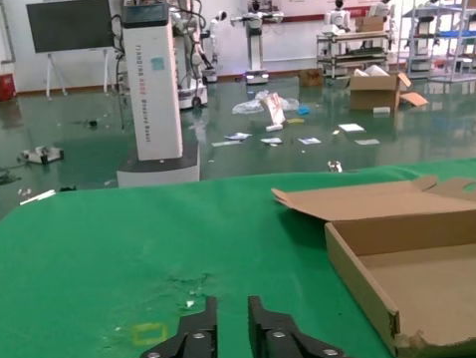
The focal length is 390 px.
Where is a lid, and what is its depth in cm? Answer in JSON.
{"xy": [420, 195], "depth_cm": 64.1}
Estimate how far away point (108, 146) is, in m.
3.964
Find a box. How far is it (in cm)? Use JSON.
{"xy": [369, 23], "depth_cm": 569.6}
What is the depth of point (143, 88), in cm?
235.9
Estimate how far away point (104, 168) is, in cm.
338.3
